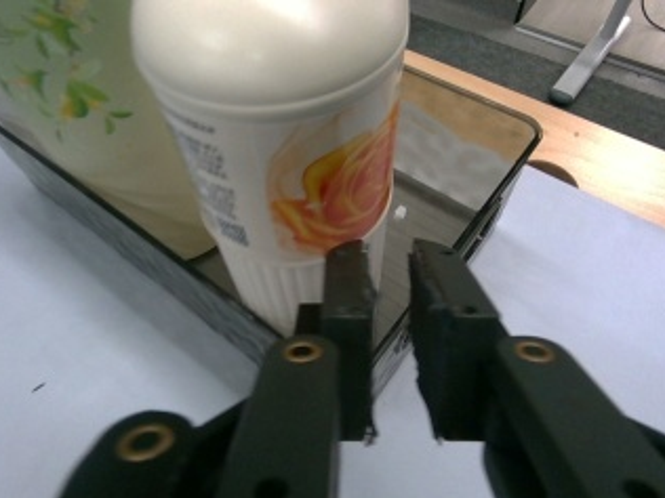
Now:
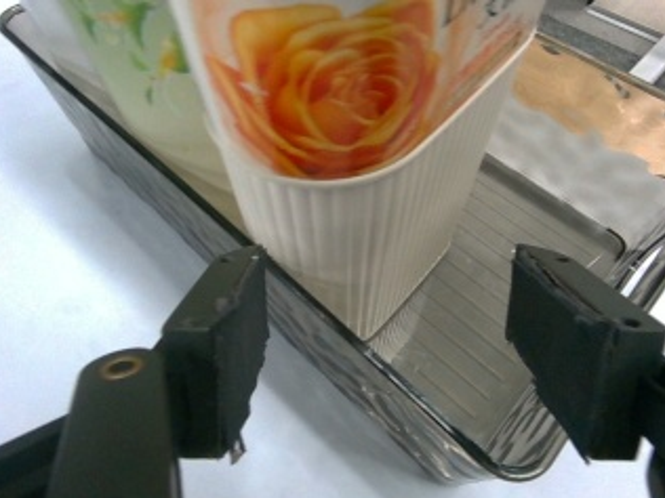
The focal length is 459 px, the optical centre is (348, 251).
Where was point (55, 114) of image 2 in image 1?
[4, 160]
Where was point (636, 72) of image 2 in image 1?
[562, 81]
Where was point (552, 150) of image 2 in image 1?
[423, 151]
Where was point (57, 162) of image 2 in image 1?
[8, 201]
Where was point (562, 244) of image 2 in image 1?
[441, 228]
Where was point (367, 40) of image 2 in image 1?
moved
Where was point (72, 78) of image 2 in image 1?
[10, 127]
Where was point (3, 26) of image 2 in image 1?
out of view
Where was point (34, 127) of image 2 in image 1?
out of view
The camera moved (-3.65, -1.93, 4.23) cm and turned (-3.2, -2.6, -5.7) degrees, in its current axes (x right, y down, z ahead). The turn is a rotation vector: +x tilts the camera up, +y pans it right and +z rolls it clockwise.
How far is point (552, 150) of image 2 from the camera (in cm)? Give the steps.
Match in image 1: (423, 151)
Lens distortion: small
Without the rotation = (423, 151) rotated by (3.2, 2.6, 5.7) degrees = (457, 132)
Shift in x = 457 - 552 = -95 px
Pixels from centre = 457 - 348 = 109 px
Depth = (focal length * move right - pixels from centre * move ahead) / shift = (459 * (-3.65) - 109 * 4.23) / (-95) = (-1675.35 - 461.07) / (-95) = -2136.42 / (-95) = 22.5 cm
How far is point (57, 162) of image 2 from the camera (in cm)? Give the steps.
Match in image 1: (8, 201)
Lens distortion: small
Without the rotation = (8, 201) rotated by (3.2, 2.6, 5.7) degrees = (44, 145)
Shift in y = 145 - 162 = -17 px
Pixels from centre = 145 - 251 = -106 px
Depth = (focal length * move down - pixels from centre * move ahead) / shift = (459 * (-1.93) - (-106) * 4.23) / (-17) = (-885.87 - (-448.38)) / (-17) = -437.49 / (-17) = 25.7 cm
